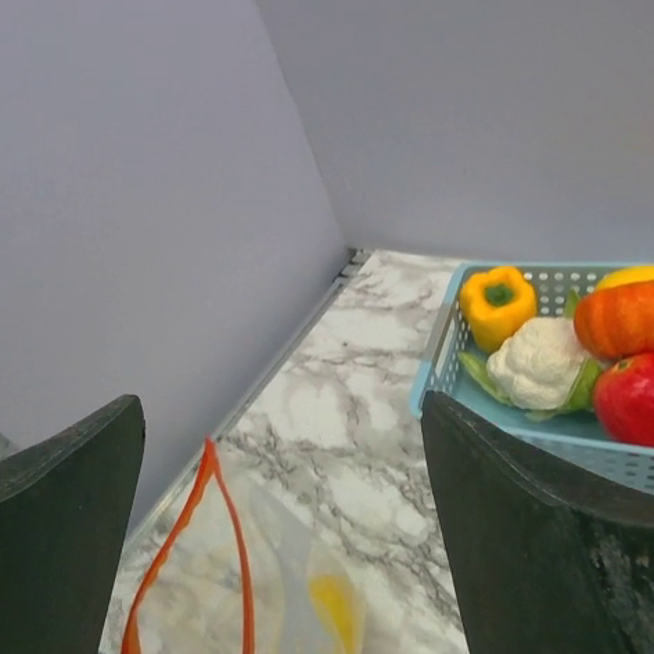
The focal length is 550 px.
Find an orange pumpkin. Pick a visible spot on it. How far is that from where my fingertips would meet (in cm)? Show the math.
Where the fingertips would meet: at (280, 407), depth: about 14.9 cm
Orange pumpkin: at (639, 317), depth: about 40.4 cm
Ahead = object depth - fingertip depth = 40.4 - 14.9 = 25.5 cm
Right of the fingertips: about 25.8 cm
Down from the fingertips: about -3.3 cm
Distance = sqrt(ahead^2 + right^2 + down^2) = sqrt(25.5^2 + 25.8^2 + (-3.3)^2) = 36.4 cm
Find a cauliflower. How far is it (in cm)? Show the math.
Location: (535, 367)
Edge pixels: (516, 334), (570, 393)
Apparent span = sqrt((570 - 516)^2 + (393 - 334)^2) = 80 px
Real span: about 7.3 cm
Depth = focal length * real span / apparent span = 550 * 7.3 / 80 = 50.2 cm
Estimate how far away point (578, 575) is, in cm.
6.4
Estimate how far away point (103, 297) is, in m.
0.556
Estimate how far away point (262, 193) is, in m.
0.697
